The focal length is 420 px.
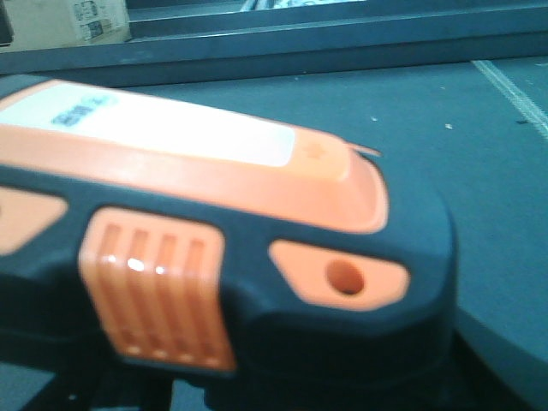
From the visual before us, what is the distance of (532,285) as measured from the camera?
0.34 metres

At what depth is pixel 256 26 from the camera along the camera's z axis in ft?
3.06

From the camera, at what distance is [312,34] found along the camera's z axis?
0.69 meters

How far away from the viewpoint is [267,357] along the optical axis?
62 millimetres

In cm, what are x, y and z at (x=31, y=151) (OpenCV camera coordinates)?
(-4.0, -0.7, 7.0)

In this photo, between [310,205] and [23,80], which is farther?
[23,80]

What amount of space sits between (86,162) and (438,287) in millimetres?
58

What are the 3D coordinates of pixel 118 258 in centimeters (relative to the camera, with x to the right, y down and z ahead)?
(-2.2, 0.9, 6.0)

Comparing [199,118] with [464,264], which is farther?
[464,264]

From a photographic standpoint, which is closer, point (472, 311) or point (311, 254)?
point (311, 254)

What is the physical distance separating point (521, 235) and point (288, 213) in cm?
38.3

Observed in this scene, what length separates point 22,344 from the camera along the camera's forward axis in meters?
0.07

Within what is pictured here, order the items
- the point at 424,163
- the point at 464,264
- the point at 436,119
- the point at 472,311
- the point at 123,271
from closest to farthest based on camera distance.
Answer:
1. the point at 123,271
2. the point at 472,311
3. the point at 464,264
4. the point at 424,163
5. the point at 436,119

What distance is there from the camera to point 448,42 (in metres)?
0.69

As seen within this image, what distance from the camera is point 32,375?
8.2 cm

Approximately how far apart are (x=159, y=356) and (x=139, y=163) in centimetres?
3.2

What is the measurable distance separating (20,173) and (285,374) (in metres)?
0.05

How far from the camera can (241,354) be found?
0.211 feet

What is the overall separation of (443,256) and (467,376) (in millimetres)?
29

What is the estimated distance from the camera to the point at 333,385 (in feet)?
0.21

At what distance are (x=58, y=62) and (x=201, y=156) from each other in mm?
792

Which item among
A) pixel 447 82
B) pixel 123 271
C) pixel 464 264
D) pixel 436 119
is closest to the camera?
pixel 123 271

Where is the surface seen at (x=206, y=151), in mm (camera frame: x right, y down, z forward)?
(-12, -7, 76)
